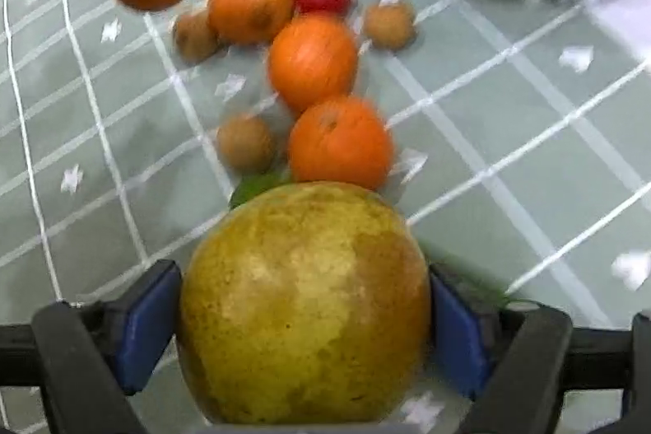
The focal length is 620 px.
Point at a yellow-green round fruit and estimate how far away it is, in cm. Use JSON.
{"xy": [305, 300], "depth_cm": 10.9}
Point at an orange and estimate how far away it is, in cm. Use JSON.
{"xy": [337, 140], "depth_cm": 24.2}
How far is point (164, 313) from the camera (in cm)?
11.8
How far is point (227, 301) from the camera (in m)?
0.11
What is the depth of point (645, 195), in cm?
22.5
